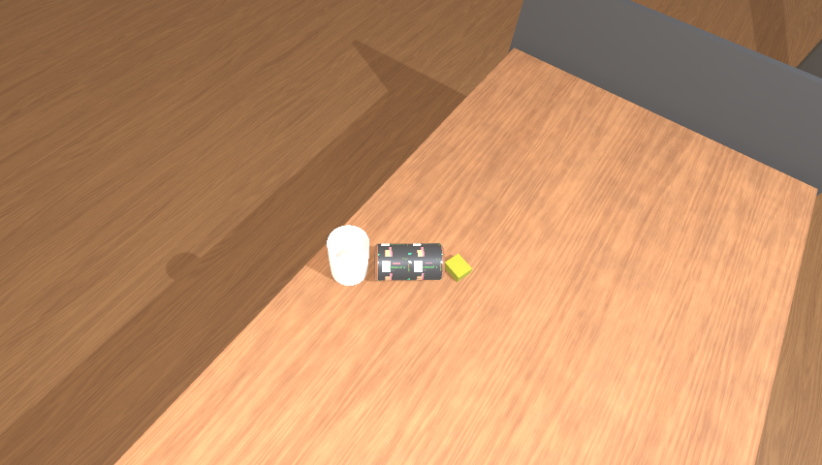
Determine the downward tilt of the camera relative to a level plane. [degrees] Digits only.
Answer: 56
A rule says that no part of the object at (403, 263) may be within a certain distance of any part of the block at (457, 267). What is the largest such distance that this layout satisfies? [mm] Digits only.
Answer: 7
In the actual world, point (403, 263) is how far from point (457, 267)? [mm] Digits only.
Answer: 110
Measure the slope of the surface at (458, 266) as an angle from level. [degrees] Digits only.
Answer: 1
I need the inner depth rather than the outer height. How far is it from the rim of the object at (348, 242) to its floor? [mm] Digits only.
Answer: 86
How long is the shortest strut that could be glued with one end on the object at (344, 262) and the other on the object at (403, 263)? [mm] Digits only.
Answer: 11
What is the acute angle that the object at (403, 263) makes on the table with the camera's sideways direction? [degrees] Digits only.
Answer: 3
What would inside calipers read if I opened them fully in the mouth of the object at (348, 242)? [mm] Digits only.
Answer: 66
